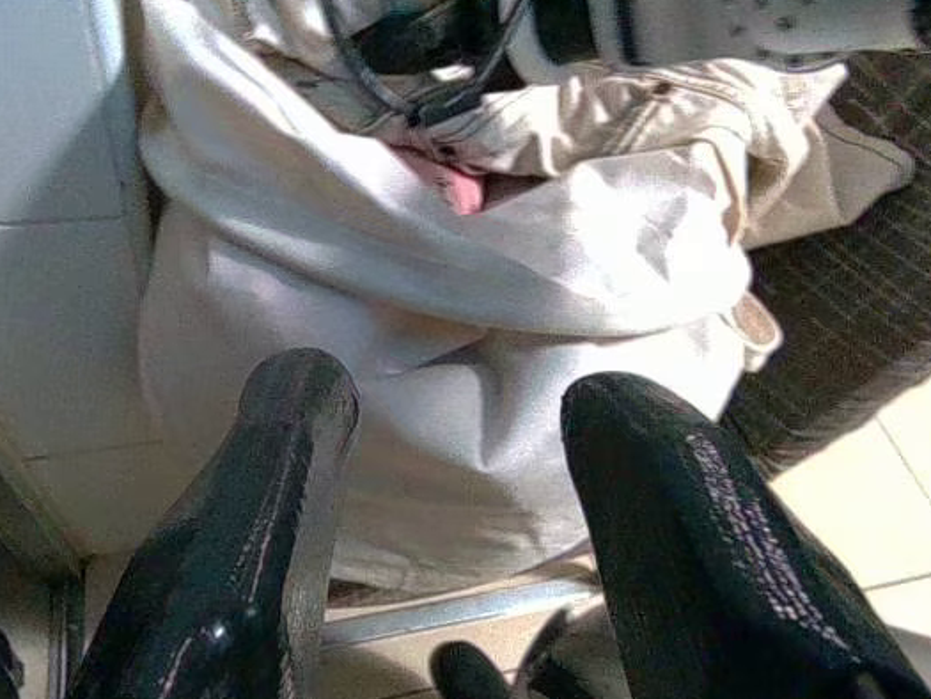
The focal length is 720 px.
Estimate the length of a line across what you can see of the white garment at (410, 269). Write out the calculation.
True size ≈ 27.6 cm
Endpoints: (171, 198), (740, 368)
Size in the image = √((740 - 171)² + (368 - 198)²) = 594 px
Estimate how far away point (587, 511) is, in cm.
9.9
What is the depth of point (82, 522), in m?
0.755
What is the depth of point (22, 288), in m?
0.414
